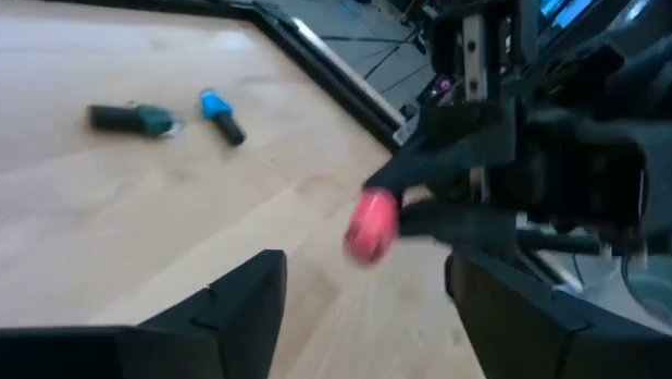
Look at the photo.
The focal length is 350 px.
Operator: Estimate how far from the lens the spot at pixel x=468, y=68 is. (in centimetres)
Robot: I'd estimate 18.6 cm.
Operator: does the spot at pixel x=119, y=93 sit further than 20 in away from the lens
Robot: no
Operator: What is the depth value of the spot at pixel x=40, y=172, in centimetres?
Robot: Estimated at 19.8 cm.
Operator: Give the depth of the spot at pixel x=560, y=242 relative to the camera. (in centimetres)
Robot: It's about 47.7 cm away.
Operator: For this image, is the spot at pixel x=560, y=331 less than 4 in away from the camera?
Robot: yes
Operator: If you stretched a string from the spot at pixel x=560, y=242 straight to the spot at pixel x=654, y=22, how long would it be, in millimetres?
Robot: Looks like 302 mm.
